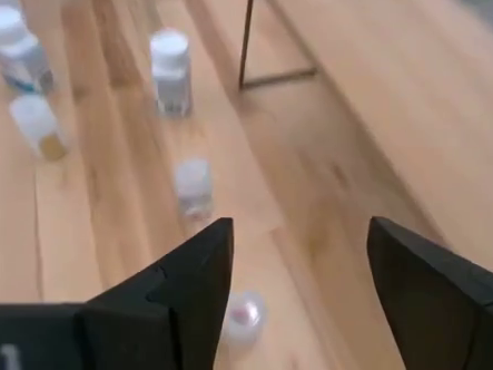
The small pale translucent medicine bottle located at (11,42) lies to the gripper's left.
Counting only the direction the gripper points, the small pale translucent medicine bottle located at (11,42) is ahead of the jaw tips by 28.6 centimetres.
